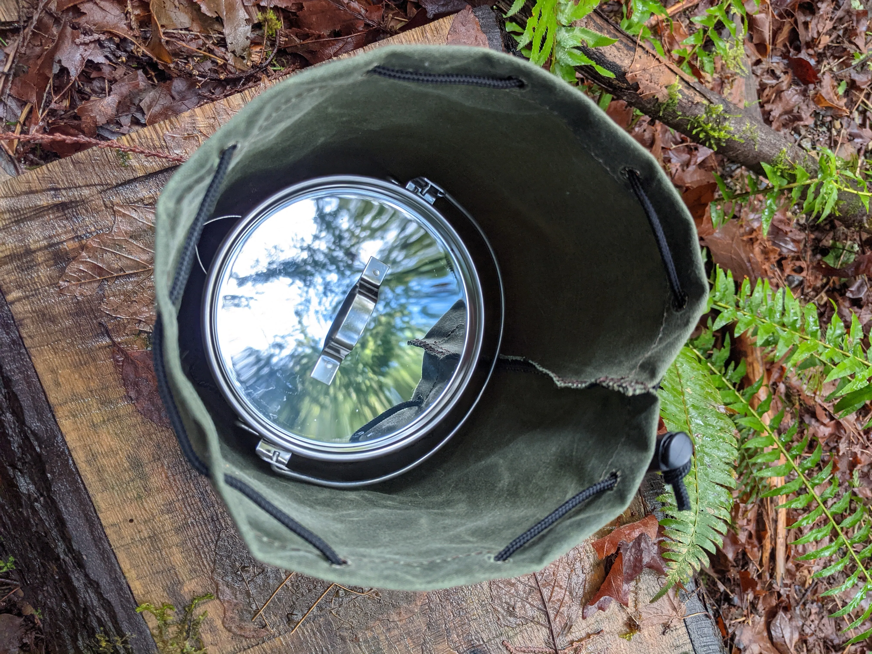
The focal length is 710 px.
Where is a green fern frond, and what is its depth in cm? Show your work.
Pixel: (704, 471)
Edges: (684, 582), (692, 350)
Size in pixels = sqrt((692 - 684)^2 + (582 - 350)^2) = 232 px
Actual size: about 13.7 cm
Depth = focal length * actual size / size in pixels = 710 * 13.7 / 232 = 41.9 cm
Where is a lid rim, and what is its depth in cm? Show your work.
Pixel: (466, 353)
Edges: (311, 458), (387, 183)
Size in pixels = sqrt((387 - 311)^2 + (458 - 183)^2) = 285 px
Actual size: about 13.6 cm
Depth = focal length * actual size / size in pixels = 710 * 13.6 / 285 = 33.9 cm
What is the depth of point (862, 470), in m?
0.566
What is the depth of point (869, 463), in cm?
56.7
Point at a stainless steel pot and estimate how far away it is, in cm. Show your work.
Pixel: (351, 324)
Edges: (291, 476), (417, 178)
Size in pixels = sqrt((417 - 291)^2 + (476 - 178)^2) = 324 px
Actual size: about 15.4 cm
Depth = focal length * actual size / size in pixels = 710 * 15.4 / 324 = 33.7 cm
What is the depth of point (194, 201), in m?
0.247
